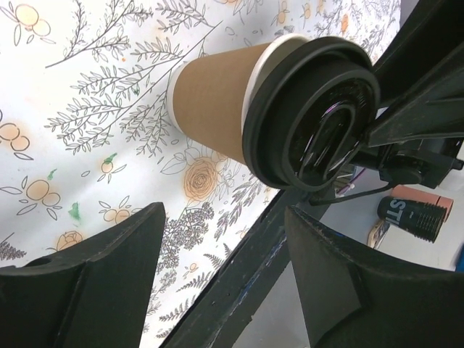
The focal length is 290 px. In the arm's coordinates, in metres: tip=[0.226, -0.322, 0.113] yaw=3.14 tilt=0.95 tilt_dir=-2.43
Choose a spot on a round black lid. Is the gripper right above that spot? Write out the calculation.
Round black lid: pixel (312, 110)
Where the gripper would land: (134, 173)
Offset right in the image ≈ 0.022 m
Offset up in the image ≈ 0.052 m
Image right, in the arm's axes = (cos(yaw), sin(yaw)) = (cos(3.14), sin(3.14)) = (-1.000, 0.002)
Image up, in the arm's axes = (-sin(yaw), cos(yaw)) = (-0.002, -1.000)
Move = offset right · image right + offset up · image up = 0.022 · (-1.000, 0.002) + 0.052 · (-0.002, -1.000) = (-0.022, -0.052) m
Target = tip + move = (0.226, -0.322) + (-0.022, -0.052) = (0.204, -0.374) m
Distance to move = √((-0.022)² + (-0.052)²) = 0.056 m
Lined up (within 0.02 m)? 0.056 ≥ 0.02, so no
